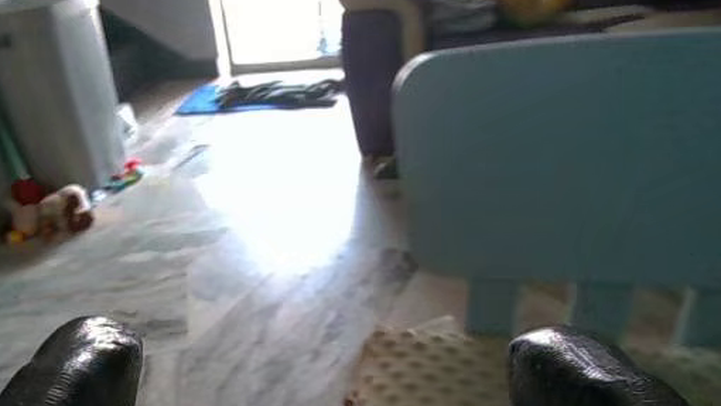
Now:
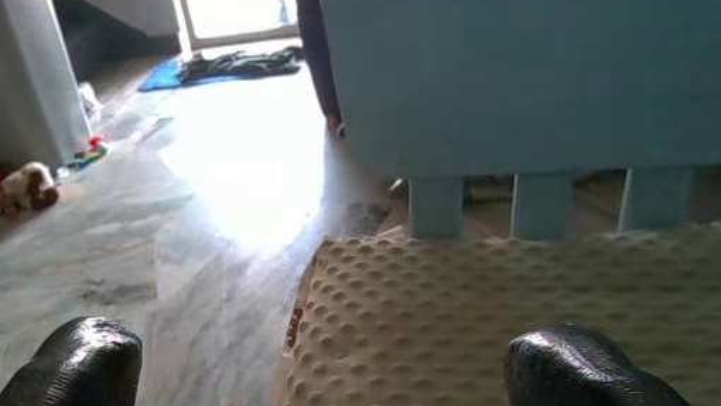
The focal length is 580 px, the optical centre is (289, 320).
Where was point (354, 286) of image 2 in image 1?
[408, 388]
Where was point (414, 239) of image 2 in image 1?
[469, 338]
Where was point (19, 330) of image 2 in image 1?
hidden
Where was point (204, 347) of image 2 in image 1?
[233, 391]
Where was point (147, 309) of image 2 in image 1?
[178, 346]
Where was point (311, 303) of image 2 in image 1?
[363, 400]
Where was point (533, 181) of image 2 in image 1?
[592, 290]
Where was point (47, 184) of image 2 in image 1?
[83, 207]
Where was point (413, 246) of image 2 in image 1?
[468, 347]
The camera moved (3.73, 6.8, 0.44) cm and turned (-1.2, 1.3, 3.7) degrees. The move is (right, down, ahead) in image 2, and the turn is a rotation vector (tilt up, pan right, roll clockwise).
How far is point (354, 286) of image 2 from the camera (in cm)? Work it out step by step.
In image 1: (408, 388)
Lens distortion: small
With the camera's turn undone = (408, 388) rotated by (1.2, -1.3, -3.7) degrees = (398, 368)
Parallax in y = 368 - 286 = 82 px
Pixels from centre = 368 - 320 = 48 px
Depth = (focal length · move down - pixels from centre · move ahead) / parallax = (580 · 6.8 - 48 · 0.44) / 82 = (3944 - 21.12) / 82 = 3922.88 / 82 = 47.8 cm
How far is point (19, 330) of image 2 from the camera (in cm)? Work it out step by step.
In image 1: hidden, so can't triangulate
Estimated depth ≈ 122.0 cm
